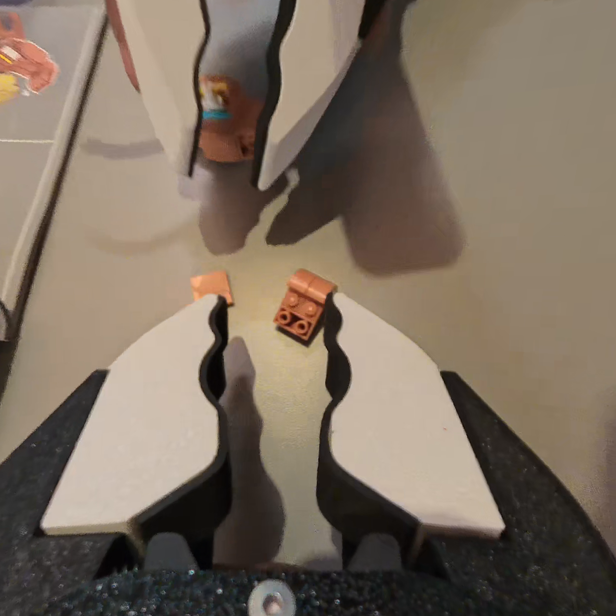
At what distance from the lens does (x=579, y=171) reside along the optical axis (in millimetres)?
192

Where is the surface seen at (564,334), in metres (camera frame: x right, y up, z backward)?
(0.100, -0.011, -0.166)

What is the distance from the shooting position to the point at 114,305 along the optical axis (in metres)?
0.170

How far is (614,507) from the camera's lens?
144 mm

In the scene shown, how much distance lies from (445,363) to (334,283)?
0.180 ft

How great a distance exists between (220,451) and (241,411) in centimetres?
8.6

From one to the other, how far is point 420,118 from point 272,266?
10.3 cm

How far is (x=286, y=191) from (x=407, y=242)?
6.0 cm

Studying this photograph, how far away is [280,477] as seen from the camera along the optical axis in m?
0.146

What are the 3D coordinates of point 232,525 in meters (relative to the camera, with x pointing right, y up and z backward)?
(-0.028, -0.080, -0.140)

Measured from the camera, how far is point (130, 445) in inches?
2.77

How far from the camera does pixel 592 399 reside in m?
0.157

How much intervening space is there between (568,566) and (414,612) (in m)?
0.026

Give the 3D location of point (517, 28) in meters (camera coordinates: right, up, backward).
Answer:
(0.104, 0.140, -0.221)

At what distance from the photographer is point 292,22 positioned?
0.125 m

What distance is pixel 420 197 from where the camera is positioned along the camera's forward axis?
0.188m

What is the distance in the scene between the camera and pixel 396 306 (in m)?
0.170
